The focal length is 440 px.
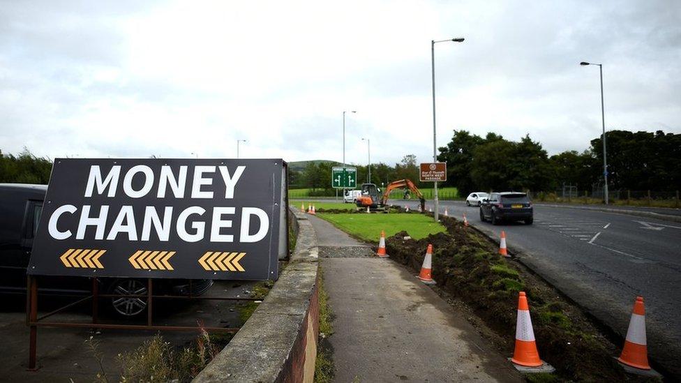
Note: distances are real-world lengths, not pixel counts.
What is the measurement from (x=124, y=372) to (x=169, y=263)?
1.04 metres

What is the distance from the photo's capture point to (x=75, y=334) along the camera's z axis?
542 cm

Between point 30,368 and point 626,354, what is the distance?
19.7ft

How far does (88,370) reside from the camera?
14.5 ft

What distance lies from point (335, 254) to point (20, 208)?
6.92 m

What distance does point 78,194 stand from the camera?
4.57m

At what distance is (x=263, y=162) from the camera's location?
472 centimetres

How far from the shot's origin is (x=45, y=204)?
4.51 meters

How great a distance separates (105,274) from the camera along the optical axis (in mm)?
4277

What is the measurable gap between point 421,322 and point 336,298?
62.0 inches

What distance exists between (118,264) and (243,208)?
1.31 meters

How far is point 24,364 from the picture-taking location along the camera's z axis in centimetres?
449

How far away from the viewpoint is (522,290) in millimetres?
6781

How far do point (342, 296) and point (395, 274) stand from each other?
2242 mm

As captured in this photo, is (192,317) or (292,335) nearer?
(292,335)

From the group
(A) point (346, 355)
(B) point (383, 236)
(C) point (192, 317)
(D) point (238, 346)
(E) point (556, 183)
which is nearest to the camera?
(D) point (238, 346)

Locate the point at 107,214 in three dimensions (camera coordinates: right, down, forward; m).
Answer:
(-2.36, 0.23, 4.48)

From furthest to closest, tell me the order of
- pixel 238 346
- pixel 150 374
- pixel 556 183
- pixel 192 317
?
pixel 556 183 > pixel 192 317 > pixel 150 374 > pixel 238 346

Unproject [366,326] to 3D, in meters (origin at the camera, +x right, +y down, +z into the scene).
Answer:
(0.33, 1.72, 5.64)

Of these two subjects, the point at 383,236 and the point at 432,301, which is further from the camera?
the point at 383,236

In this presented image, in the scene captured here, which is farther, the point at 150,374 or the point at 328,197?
the point at 328,197

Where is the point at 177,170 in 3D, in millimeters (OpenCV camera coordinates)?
(-1723, -221, 4684)

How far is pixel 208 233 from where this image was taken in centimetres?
438
